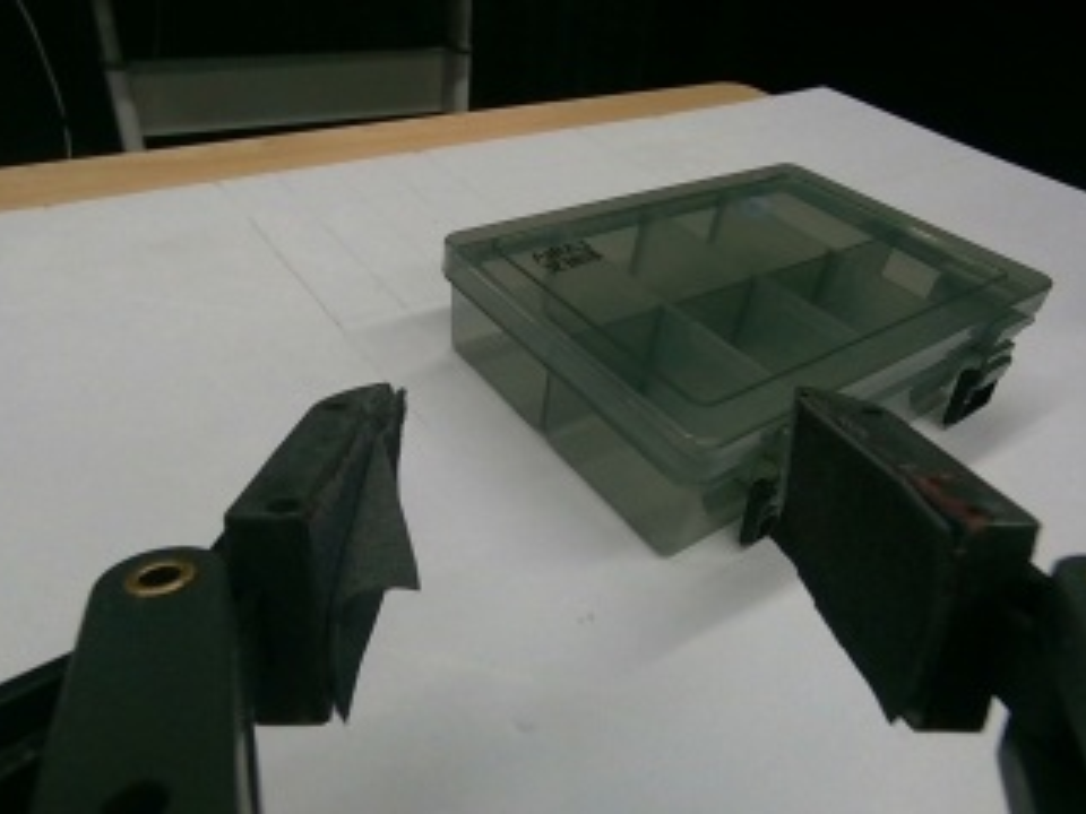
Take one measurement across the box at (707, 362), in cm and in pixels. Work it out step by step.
True span ≈ 20.4 cm
Edge pixels: (514, 403), (1046, 292)
Span in pixels = √((1046 − 514)² + (403 − 292)²) = 543 px
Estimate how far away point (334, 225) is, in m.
0.364
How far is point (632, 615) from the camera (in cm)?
20.4
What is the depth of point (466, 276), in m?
0.257
